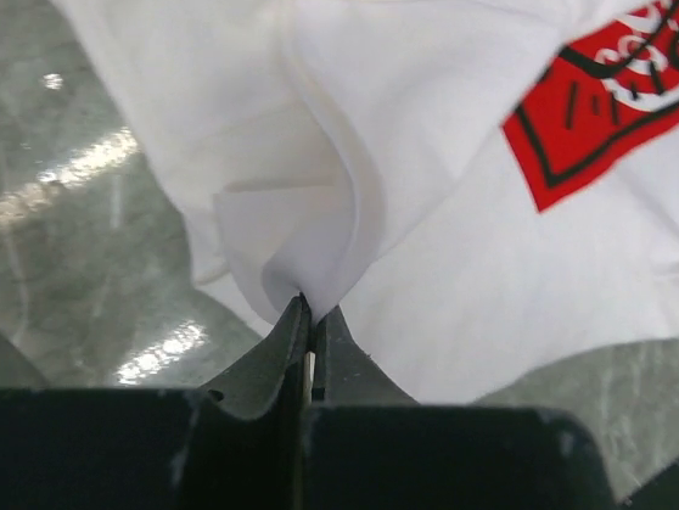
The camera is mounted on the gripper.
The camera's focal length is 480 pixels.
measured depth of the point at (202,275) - 23.3 centimeters
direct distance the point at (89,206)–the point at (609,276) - 30.4 centimeters
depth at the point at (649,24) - 27.1 centimeters
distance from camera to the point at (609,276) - 30.7 centimeters
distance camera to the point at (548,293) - 29.5 centimeters
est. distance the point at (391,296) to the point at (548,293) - 10.5 centimeters
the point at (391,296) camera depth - 26.6 centimeters
